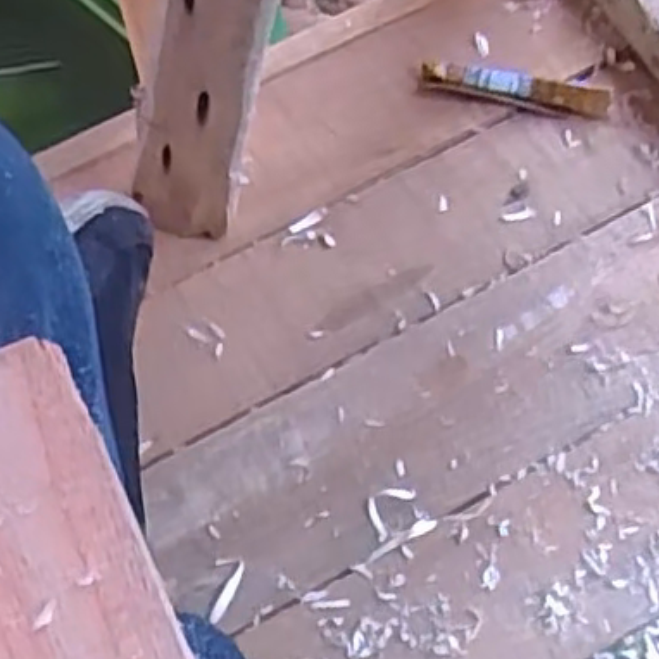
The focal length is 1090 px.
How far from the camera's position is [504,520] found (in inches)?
19.87

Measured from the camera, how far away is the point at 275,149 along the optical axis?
1.968 ft

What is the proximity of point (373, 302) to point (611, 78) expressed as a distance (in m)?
0.190

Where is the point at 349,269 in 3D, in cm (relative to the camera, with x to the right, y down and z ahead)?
(1.0, -3.1, 57.0)

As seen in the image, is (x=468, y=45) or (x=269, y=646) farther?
(x=468, y=45)

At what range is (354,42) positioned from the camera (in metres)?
0.629

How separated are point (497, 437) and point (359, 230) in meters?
0.135

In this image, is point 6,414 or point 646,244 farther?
point 646,244

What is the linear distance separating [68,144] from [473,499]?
29.6cm

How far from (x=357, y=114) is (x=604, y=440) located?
0.745ft

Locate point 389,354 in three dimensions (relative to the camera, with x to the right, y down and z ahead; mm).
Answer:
(30, 13, 545)

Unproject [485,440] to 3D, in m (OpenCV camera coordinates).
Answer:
(0.075, 0.053, 0.521)

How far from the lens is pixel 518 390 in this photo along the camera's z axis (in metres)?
0.532

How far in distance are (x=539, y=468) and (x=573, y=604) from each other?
6.6 cm

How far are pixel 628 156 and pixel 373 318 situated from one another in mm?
167

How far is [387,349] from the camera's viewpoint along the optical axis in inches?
21.51

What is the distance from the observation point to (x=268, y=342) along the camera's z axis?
55.5 cm

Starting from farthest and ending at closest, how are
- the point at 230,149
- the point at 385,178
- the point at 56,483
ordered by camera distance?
the point at 385,178, the point at 230,149, the point at 56,483

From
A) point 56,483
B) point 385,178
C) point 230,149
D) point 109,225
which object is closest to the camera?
point 56,483

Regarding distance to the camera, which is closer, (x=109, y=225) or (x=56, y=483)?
(x=56, y=483)

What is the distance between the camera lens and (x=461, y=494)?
512mm

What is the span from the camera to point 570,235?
56.8 centimetres

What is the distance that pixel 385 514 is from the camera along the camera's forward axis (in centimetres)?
50.8
